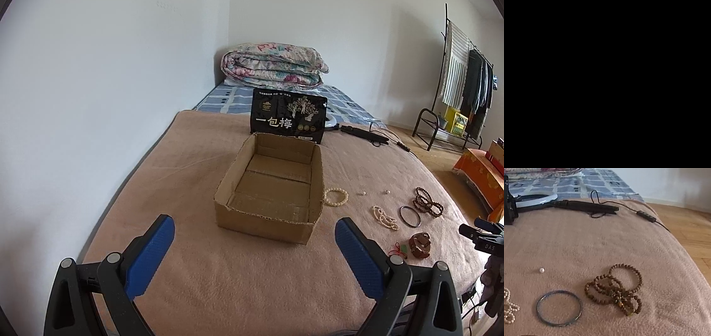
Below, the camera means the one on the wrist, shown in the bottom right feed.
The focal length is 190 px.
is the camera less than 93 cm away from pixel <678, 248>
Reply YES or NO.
YES

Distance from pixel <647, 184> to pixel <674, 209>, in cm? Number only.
37.0

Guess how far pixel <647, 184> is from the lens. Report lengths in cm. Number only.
180.3

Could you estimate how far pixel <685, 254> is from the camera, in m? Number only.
0.459

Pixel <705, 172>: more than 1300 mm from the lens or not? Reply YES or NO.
YES

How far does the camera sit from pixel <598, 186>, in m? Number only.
1.020

